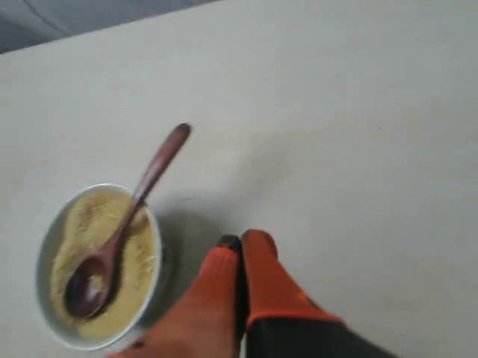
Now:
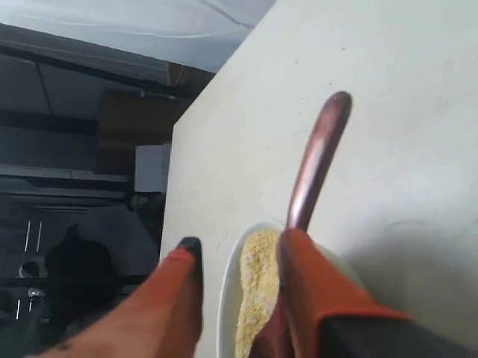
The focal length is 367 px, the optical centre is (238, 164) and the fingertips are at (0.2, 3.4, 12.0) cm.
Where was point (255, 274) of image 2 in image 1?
[85, 222]
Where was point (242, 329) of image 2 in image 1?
[62, 261]
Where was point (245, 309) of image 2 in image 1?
[68, 246]
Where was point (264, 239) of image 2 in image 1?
[100, 197]
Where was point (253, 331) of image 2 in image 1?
[75, 261]
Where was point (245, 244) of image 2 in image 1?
[80, 200]
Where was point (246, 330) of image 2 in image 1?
[67, 260]
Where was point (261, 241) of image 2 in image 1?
[97, 199]
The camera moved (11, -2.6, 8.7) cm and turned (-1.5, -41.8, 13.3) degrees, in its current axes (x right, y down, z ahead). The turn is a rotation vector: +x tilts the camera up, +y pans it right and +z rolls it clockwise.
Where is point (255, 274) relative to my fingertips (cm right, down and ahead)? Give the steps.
Match in image 1: (85, 222)
Lens distortion: small
Corrected for the turn = (85, 222) rotated by (1.5, 41.8, -13.3) degrees = (380, 212)
Disparity in x = 380 − 255 = 125 px
Pixels from centre = 380 − 238 = 142 px
Depth = (focal length × move right − pixels from centre × move ahead) ÷ disparity = (367 × 11 − 142 × 8.7) ÷ 125 = (4037 − 1235.4) ÷ 125 = 2801.6 ÷ 125 = 22.4 cm
Right of the camera = (x − centre x) × depth ÷ focal length = (255 − 238) × 22.4 ÷ 367 = 1.0 cm
Down from the camera = (y − centre y) × depth ÷ focal length = (274 − 164) × 22.4 ÷ 367 = 6.7 cm
From the fingertips = (right, down, depth) − fingertips = (1.0, 6.7, 22.4) − (0.2, 3.4, 12.0) = (0.8, 3.3, 10.4) cm
Is that point where the fingertips would close? no
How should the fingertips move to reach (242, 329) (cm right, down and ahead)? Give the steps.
Match in image 1: (62, 261)
Lens distortion: small
Corrected for the turn = (62, 261) rotated by (1.5, 41.8, -13.3) degrees = (367, 251)
Disparity in x = 367 − 242 = 125 px
Pixels from centre = 367 − 238 = 129 px
Depth = (focal length × move right − pixels from centre × move ahead) ÷ disparity = (367 × 11 − 129 × 8.7) ÷ 125 = (4037 − 1122.3) ÷ 125 = 2914.7 ÷ 125 = 23.3 cm
Right of the camera = (x − centre x) × depth ÷ focal length = (242 − 238) × 23.3 ÷ 367 = 0.3 cm
Down from the camera = (y − centre y) × depth ÷ focal length = (329 − 164) × 23.3 ÷ 367 = 10.5 cm
From the fingertips = (right, down, depth) − fingertips = (0.3, 10.5, 23.3) − (0.2, 3.4, 12.0) = (0.1, 7.1, 11.3) cm
Is that point where the fingertips would close? no
